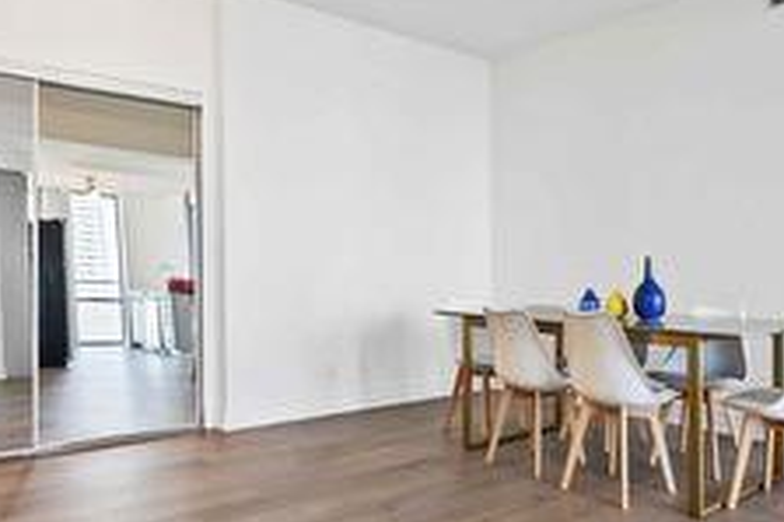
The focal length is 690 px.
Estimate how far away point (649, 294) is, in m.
3.398
